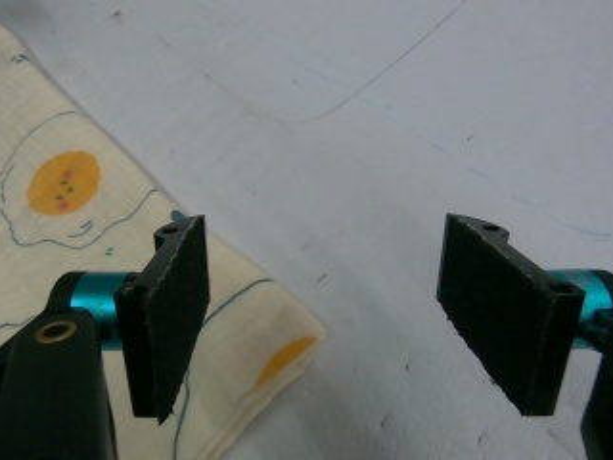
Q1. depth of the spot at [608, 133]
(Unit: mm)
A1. 174

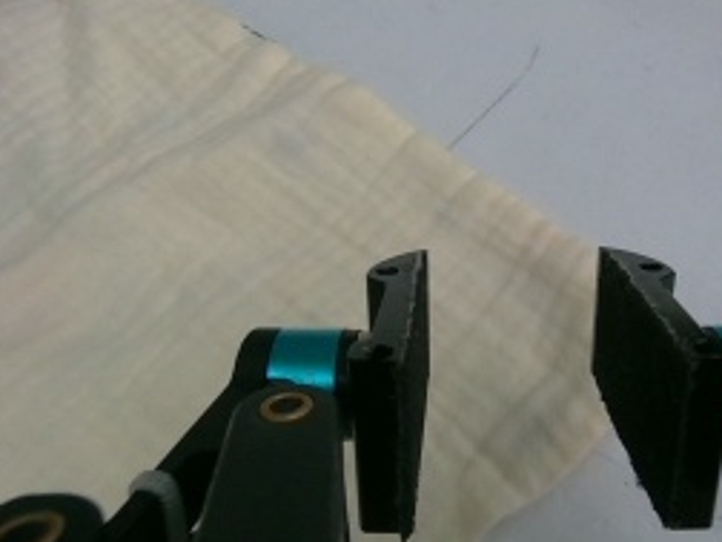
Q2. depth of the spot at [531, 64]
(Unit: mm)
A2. 196

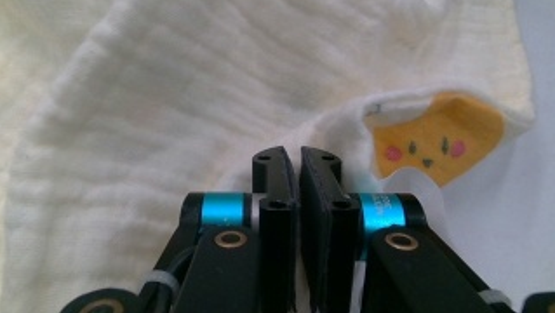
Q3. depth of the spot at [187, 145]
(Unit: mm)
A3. 104

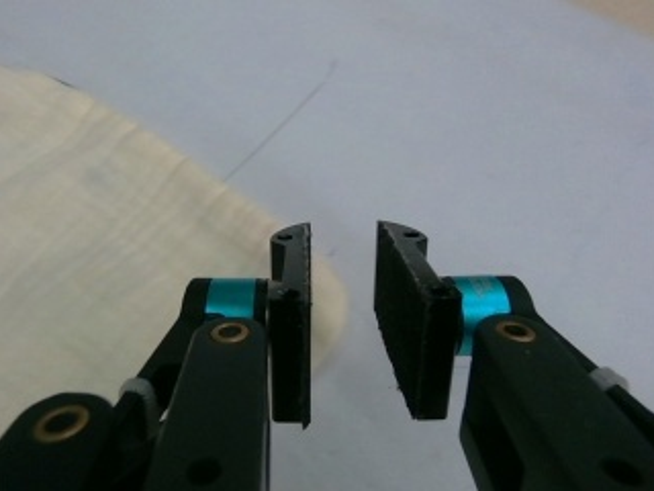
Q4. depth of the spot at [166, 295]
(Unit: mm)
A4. 159

